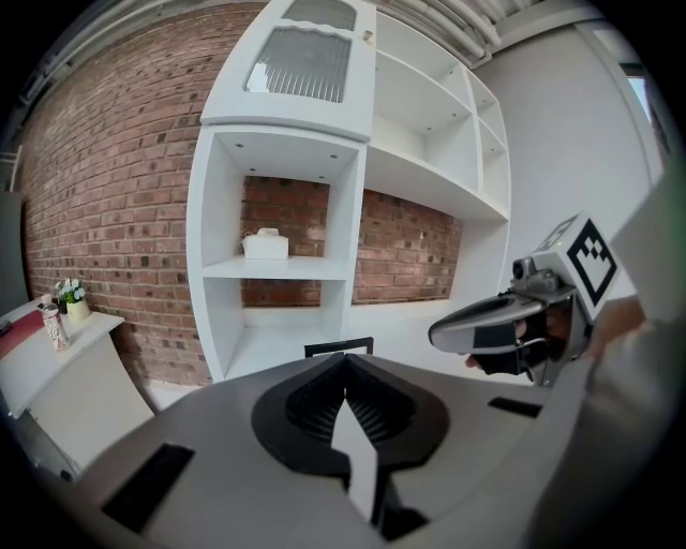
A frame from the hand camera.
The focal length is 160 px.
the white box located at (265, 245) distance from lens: 35 cm
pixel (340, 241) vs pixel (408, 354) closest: Pixel (340, 241)
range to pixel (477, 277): 65 cm
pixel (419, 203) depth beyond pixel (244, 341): 18 cm
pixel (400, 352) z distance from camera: 46 cm
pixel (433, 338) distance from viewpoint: 14 cm
